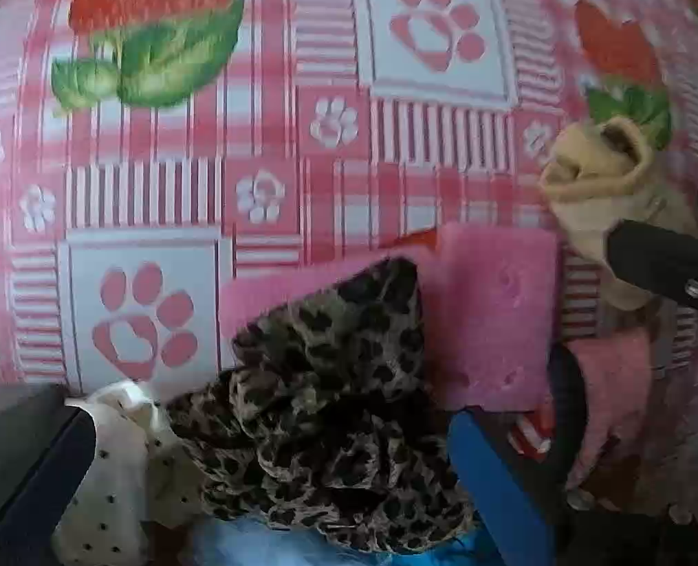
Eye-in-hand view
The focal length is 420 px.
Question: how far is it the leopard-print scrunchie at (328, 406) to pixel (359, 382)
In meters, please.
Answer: Roughly 0.012 m in a straight line.

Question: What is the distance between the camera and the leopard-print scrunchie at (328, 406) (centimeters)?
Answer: 10.4 cm.

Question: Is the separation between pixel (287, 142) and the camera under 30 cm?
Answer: yes

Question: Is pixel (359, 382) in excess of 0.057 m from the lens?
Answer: yes

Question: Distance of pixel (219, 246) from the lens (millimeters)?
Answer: Pixel (219, 246) sits about 150 mm away.

